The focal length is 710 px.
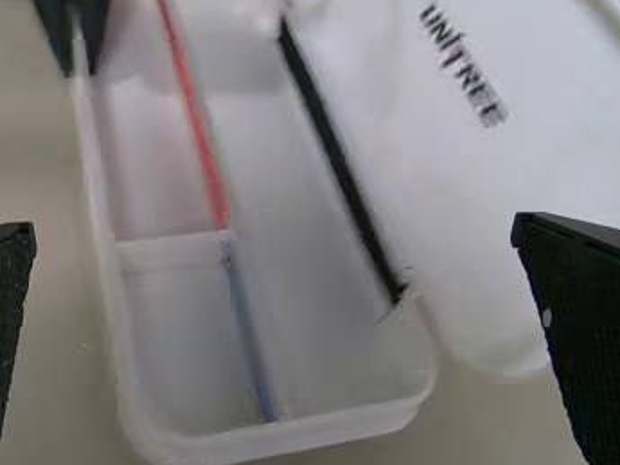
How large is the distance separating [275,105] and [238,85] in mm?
17

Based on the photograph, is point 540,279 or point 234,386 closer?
point 540,279

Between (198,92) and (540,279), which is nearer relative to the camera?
(540,279)

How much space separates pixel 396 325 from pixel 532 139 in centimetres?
7.0

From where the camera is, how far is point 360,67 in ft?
0.87

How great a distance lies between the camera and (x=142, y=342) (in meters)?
0.21

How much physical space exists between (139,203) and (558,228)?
167 mm

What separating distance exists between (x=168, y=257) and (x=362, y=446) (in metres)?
0.08

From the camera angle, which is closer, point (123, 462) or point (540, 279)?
point (540, 279)

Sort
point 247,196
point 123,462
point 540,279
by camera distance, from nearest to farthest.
point 540,279, point 123,462, point 247,196

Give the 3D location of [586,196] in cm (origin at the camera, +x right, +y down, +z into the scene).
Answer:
(7.8, -1.1, 21.1)

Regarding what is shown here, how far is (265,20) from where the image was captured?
0.31 metres

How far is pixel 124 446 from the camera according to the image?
188mm

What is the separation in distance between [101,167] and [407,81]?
0.11 meters

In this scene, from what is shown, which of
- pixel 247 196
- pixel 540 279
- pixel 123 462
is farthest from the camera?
pixel 247 196

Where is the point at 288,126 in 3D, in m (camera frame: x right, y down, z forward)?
(-0.009, -0.042, 0.276)

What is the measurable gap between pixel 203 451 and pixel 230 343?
3.7cm

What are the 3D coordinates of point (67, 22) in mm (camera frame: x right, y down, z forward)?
(-91, -79, 254)

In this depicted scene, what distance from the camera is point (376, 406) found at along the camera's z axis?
19.5cm

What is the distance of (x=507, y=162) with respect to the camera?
0.745 ft

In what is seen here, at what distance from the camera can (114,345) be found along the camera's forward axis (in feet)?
0.68

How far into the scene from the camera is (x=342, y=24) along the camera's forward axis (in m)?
0.27

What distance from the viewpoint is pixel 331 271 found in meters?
0.24
